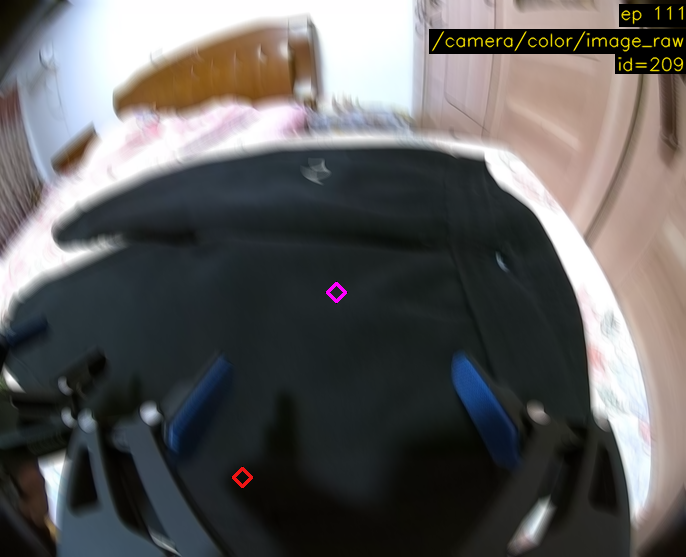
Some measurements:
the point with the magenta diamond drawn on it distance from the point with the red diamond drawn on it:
0.12 m.
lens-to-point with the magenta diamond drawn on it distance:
0.16 m.
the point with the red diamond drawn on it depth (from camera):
0.10 m.
